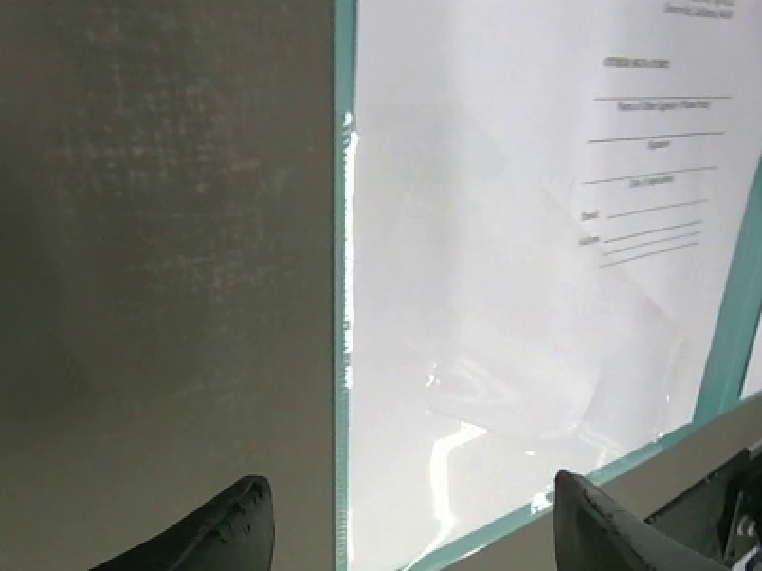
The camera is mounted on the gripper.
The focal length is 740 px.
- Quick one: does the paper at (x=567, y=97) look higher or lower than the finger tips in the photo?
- Higher
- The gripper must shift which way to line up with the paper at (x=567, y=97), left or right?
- Right
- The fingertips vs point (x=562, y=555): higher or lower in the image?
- Higher
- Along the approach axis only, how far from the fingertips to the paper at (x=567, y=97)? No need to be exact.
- 0.14 m
